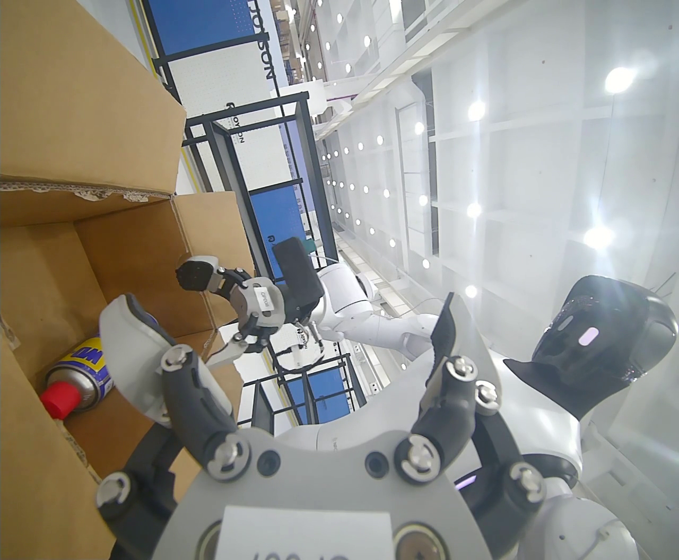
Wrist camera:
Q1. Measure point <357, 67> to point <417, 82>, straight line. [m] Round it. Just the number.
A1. 1.82

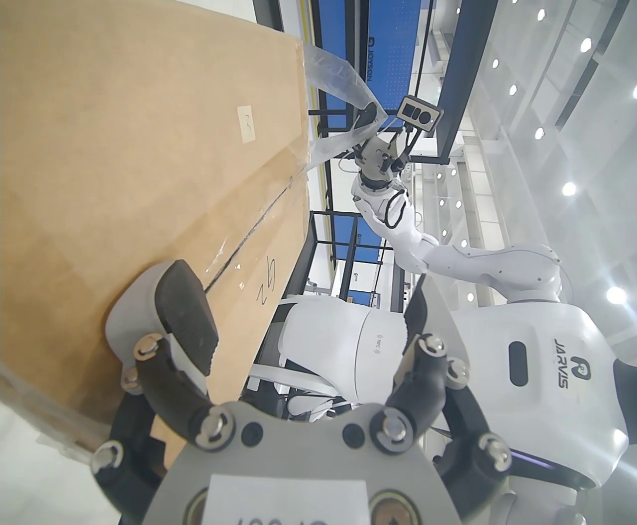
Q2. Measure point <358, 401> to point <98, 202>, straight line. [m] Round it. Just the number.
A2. 0.57

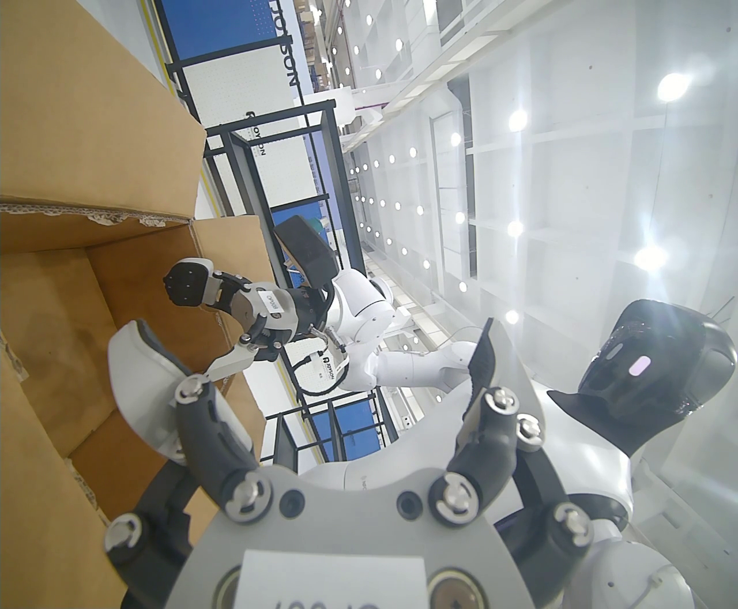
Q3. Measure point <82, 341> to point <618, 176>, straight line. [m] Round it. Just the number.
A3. 5.58

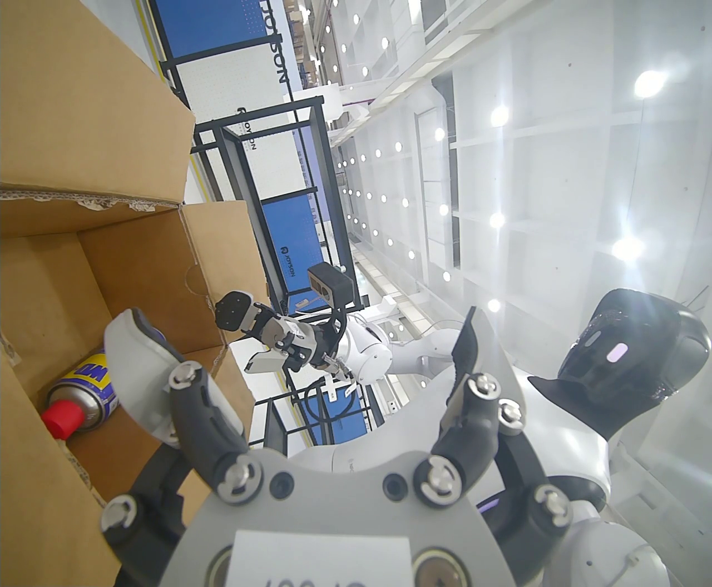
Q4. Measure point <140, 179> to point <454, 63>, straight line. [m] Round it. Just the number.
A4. 7.03

